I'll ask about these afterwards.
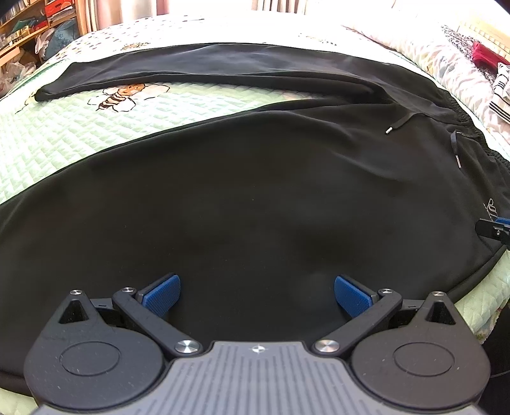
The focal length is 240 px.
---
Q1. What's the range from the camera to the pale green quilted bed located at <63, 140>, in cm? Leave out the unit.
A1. 21.0

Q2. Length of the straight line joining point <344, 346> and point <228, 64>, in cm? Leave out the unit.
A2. 40.9

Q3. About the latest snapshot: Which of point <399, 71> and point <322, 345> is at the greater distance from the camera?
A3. point <399, 71>

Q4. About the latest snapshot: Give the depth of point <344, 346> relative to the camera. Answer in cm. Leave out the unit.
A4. 6.0

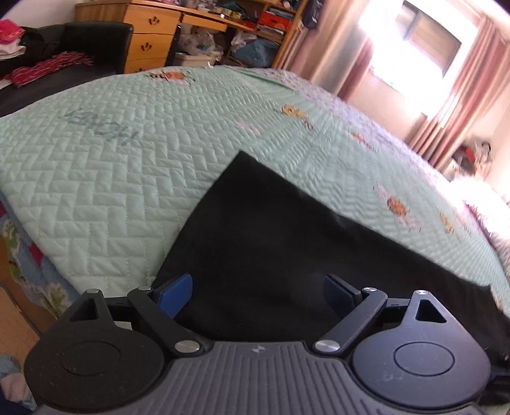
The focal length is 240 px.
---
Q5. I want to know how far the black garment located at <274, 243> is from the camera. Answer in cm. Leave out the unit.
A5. 20.0

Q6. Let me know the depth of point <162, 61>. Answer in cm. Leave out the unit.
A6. 105.6

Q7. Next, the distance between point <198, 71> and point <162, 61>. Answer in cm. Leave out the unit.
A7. 84.1

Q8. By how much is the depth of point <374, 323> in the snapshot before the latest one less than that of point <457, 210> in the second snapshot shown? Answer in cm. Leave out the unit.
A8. 71.3

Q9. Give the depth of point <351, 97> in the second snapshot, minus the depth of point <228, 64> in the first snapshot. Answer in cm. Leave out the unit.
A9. 168.1

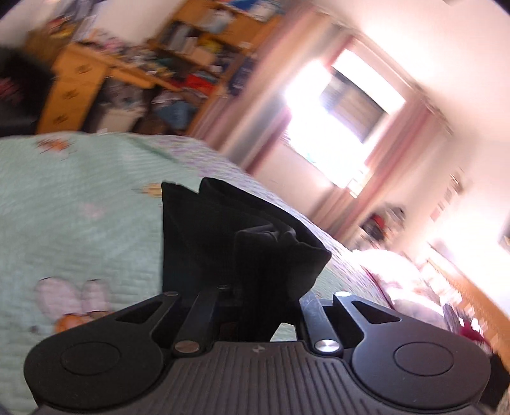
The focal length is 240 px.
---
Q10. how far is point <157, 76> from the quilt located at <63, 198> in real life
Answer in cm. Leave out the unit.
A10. 187.0

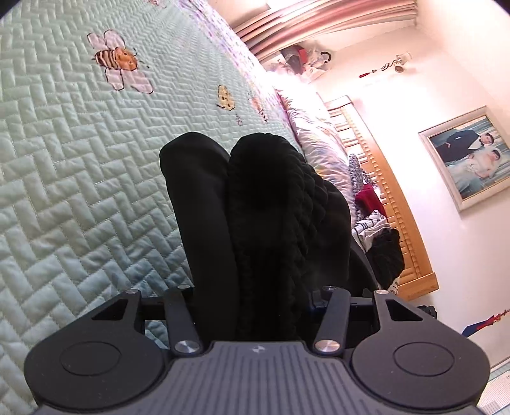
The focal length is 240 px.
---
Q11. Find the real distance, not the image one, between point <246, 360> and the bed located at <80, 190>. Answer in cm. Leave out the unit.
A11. 14.5

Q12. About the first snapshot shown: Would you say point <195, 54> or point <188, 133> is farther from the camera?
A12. point <195, 54>

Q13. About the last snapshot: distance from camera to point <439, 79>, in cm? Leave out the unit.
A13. 145.0

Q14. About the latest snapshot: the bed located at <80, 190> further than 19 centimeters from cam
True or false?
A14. false

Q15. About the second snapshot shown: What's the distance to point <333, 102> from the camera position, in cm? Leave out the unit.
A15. 110.5

